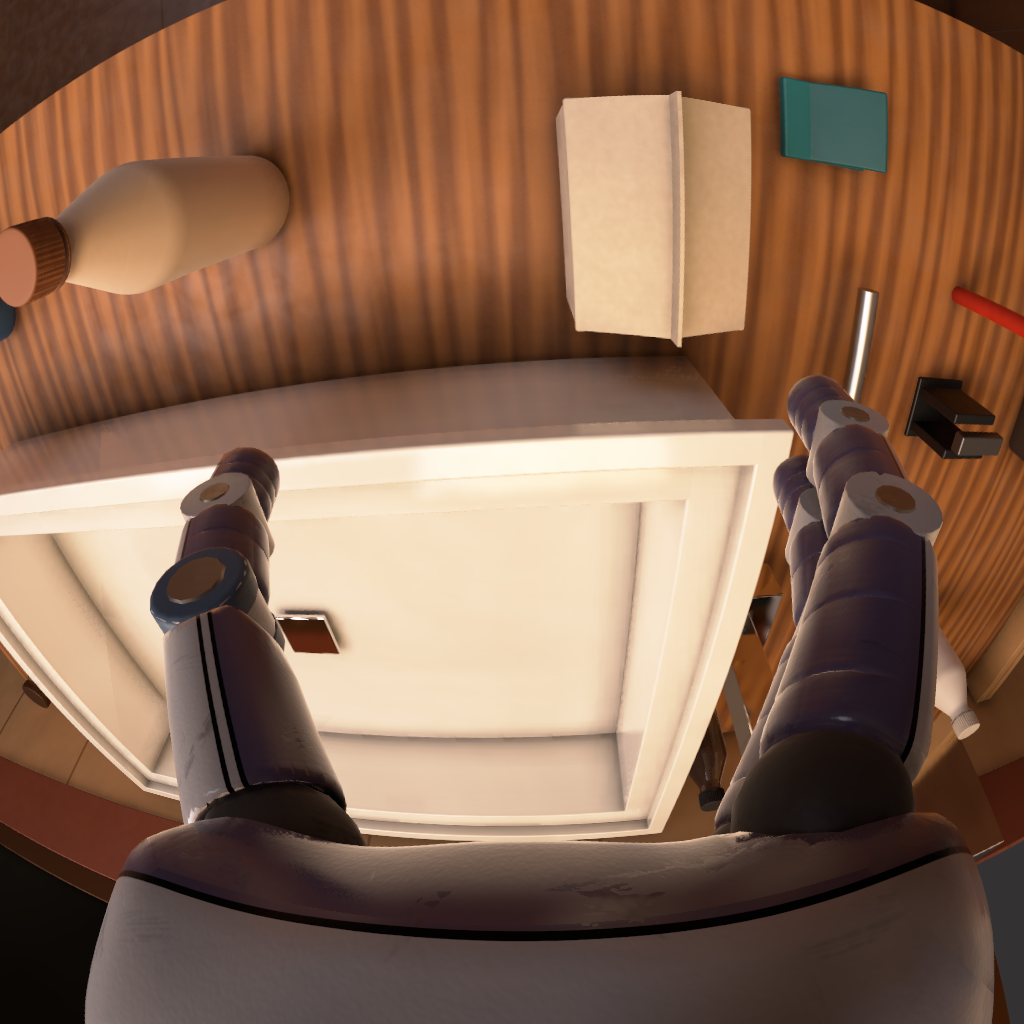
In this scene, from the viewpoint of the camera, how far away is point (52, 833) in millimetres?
517

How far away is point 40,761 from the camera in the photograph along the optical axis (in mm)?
630

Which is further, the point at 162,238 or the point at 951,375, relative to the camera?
the point at 951,375

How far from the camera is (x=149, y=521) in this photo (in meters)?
0.295

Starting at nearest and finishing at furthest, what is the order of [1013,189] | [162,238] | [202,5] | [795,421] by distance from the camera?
[795,421] → [162,238] → [1013,189] → [202,5]

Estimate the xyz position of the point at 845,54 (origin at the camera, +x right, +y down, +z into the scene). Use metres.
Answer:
(0.237, -0.324, 0.217)

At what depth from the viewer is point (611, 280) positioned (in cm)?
25.3

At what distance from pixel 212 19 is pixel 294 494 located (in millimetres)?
359

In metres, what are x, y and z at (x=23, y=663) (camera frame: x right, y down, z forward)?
(-0.572, 0.177, 0.409)

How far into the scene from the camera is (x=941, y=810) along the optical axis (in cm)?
41.6

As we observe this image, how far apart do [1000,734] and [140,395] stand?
1251mm

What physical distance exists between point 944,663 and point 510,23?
704mm

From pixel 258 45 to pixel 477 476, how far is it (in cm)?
34.4

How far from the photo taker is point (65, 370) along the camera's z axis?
370mm

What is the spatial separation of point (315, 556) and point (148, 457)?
0.181 meters

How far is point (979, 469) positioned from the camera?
0.409 meters

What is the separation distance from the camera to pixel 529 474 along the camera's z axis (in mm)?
252

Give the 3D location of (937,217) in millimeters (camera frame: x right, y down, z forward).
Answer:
(342, -237, 277)

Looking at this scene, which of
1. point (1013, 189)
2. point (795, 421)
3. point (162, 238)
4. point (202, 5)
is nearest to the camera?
point (795, 421)

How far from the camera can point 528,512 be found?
1.375 ft

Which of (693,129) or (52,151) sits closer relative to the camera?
(693,129)

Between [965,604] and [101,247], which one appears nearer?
[101,247]

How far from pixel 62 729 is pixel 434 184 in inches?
43.97
